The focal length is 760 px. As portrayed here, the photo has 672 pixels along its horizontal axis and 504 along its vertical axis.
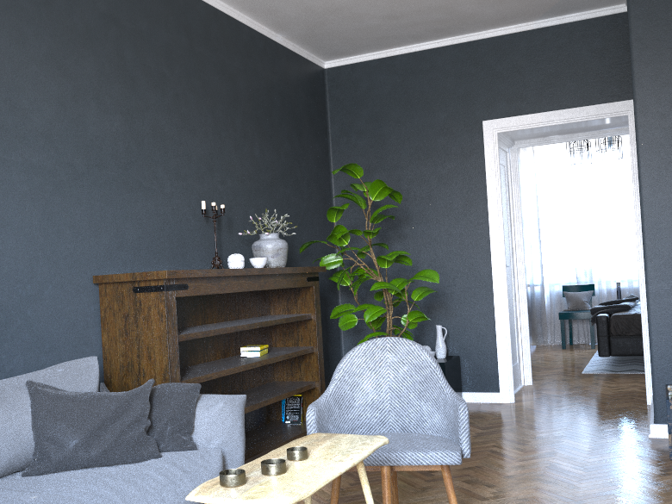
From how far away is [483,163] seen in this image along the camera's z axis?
6296 millimetres

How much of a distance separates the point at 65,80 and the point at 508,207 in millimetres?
4349

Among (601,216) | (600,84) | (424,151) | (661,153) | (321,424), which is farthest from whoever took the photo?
(601,216)

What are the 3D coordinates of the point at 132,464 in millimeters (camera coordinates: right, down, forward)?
(-780, 815, 2872)

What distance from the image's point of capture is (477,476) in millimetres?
4036

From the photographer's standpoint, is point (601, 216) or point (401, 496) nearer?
point (401, 496)

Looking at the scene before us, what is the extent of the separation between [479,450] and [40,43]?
10.8 feet

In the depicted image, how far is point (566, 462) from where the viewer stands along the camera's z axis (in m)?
4.23

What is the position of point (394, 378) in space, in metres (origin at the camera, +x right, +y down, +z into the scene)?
(0.25, 0.55, 3.32)

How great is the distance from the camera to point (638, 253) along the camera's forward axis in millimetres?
5840

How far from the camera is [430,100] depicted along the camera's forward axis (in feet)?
21.2

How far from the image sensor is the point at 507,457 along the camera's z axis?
4410mm

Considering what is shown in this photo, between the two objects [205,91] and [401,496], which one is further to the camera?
[205,91]

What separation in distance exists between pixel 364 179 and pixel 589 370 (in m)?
3.14

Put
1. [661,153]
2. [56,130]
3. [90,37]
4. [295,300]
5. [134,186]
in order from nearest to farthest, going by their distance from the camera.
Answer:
[56,130]
[90,37]
[134,186]
[661,153]
[295,300]

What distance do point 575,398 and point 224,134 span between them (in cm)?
349

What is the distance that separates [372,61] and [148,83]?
9.09 ft

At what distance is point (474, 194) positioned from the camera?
20.7 feet

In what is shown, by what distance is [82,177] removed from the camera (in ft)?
12.4

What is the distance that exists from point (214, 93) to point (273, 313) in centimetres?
158

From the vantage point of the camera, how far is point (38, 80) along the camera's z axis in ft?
11.7

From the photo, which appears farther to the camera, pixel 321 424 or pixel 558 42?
pixel 558 42

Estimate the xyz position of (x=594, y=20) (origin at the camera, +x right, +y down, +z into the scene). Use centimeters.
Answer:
(197, -177, 598)
